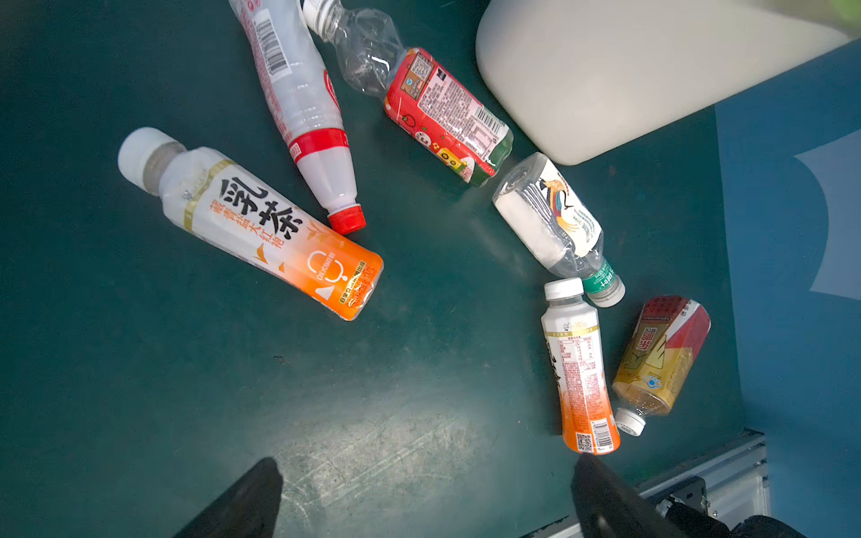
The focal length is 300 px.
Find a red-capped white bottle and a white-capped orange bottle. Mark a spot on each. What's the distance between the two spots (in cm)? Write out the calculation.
Red-capped white bottle: at (291, 70), depth ≈ 22.5 cm
White-capped orange bottle: at (569, 320), depth ≈ 32.9 cm
Difference in the image plane ≈ 31.8 cm
Depth difference = 32.9 − 22.5 = 10.4 cm
Total distance = √(difference in the image plane² + depth difference²) = √(31.8² + 10.4²) = 33.5 cm
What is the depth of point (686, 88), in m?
0.243
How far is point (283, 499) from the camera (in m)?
0.257
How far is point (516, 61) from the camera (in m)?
0.299
